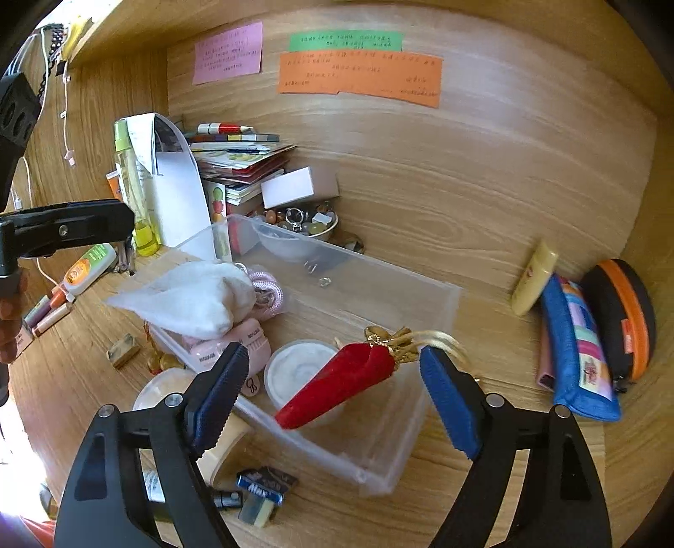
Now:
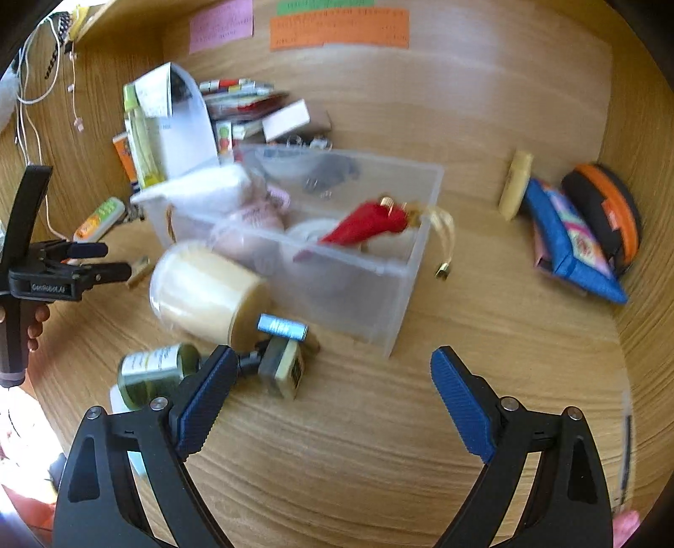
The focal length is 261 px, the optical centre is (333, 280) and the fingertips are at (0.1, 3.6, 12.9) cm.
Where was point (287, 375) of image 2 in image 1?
[264, 524]
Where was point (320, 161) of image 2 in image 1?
[321, 250]
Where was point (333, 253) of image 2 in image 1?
[311, 446]
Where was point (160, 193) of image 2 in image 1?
[133, 309]
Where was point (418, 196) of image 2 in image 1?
[425, 313]
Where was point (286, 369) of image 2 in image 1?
[263, 522]
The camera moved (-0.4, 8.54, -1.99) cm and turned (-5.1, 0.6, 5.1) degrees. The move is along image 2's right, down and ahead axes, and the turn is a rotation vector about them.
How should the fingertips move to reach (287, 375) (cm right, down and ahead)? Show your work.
Same point in image 1: (264, 524)
Lens distortion: too large to triangulate
Depth ≈ 12.9 cm
Right of the camera ≈ -2.4 cm
Down from the camera ≈ 5.0 cm
Offset = (right, down, depth) − fingertips = (-2.4, 5.0, 12.9) − (0.1, 3.6, 12.9) = (-2.5, 1.4, 0.0) cm
Is that point where the fingertips would close? maybe
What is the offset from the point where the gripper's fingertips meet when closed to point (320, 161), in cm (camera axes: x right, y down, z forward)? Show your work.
Same point in image 1: (321, 250)
Lens distortion: too large to triangulate
Depth ≈ 27.0 cm
Right of the camera ≈ -1.4 cm
Down from the camera ≈ -13.3 cm
Offset = (right, down, depth) − fingertips = (-1.4, -13.3, 27.0) − (0.1, 3.6, 12.9) = (-1.5, -16.9, 14.1) cm
Is that point where the fingertips would close? no
